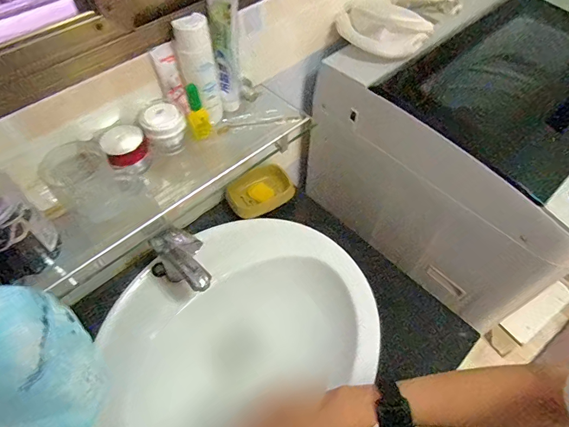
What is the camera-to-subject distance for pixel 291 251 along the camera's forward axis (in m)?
0.779

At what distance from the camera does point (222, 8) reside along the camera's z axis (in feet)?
1.744

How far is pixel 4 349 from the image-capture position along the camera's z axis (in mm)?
312

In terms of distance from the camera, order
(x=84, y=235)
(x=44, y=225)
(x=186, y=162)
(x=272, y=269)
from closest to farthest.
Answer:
(x=44, y=225) → (x=84, y=235) → (x=186, y=162) → (x=272, y=269)

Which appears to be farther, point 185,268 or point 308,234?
point 308,234

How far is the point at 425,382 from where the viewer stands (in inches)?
16.77

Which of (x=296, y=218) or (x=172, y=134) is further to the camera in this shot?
(x=296, y=218)

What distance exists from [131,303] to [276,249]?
0.296 meters

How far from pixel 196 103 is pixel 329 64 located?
0.330 m

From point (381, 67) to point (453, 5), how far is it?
30.5cm

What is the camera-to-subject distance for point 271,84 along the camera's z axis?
2.541 feet

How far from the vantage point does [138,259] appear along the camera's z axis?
729 mm

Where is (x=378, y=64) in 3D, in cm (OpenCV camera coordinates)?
(18.6, -29.4, 73.4)

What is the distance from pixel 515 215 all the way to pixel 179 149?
22.15 inches

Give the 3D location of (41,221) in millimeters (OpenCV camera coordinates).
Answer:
(-302, 10, 456)

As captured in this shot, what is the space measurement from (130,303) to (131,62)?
0.431 m

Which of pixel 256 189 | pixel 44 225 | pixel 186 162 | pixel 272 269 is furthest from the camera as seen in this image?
pixel 256 189

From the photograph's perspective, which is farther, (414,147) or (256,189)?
(256,189)

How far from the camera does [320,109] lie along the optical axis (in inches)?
32.90

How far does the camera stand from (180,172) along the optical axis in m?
0.651

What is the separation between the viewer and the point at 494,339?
1.424 metres

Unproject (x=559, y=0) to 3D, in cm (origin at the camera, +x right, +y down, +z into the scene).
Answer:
(70.8, -54.9, 96.1)

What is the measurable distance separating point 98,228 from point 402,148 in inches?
22.15
